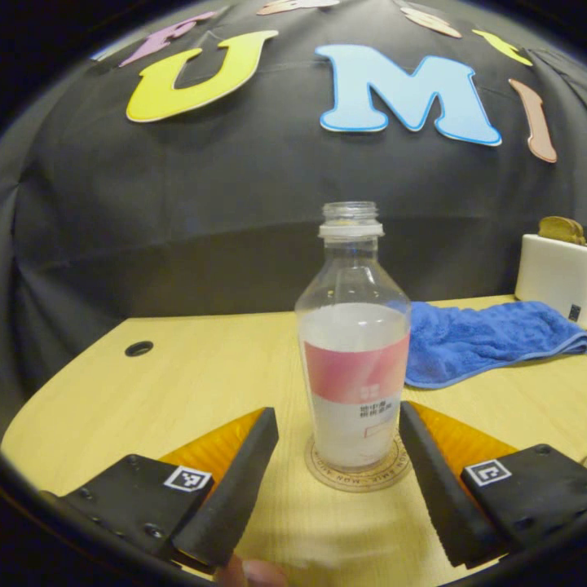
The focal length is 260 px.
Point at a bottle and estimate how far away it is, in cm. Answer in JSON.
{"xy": [350, 306], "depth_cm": 11.4}
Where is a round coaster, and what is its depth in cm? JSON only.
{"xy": [358, 482], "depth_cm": 15.1}
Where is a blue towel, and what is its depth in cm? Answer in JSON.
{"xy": [467, 341], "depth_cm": 30.8}
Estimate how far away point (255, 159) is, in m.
0.367
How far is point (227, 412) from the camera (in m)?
0.241
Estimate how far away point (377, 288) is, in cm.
11.8
